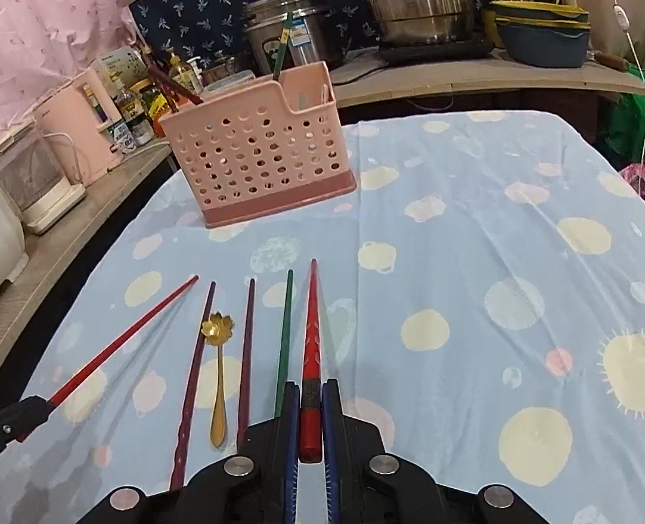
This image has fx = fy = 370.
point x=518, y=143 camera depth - 41.5 centimeters.
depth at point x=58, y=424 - 25.3 centimeters.
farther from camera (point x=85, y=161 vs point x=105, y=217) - Point x=85, y=161.
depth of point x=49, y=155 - 59.7 centimeters.
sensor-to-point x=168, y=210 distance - 50.3 centimeters.
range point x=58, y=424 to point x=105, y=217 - 36.2 centimeters.
